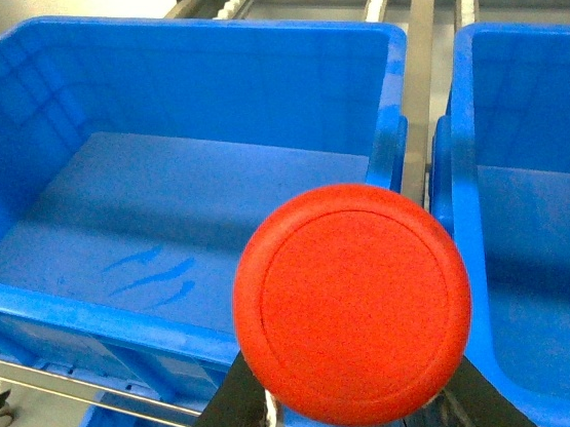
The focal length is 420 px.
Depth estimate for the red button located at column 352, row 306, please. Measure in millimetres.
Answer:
About 59 mm
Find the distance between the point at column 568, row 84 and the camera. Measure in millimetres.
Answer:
About 363 mm
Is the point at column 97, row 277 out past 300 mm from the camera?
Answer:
Yes
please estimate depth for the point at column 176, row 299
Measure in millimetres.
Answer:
About 397 mm
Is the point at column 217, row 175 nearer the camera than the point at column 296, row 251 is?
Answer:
No
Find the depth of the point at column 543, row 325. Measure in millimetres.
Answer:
About 343 mm
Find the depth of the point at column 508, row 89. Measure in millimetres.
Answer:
About 379 mm
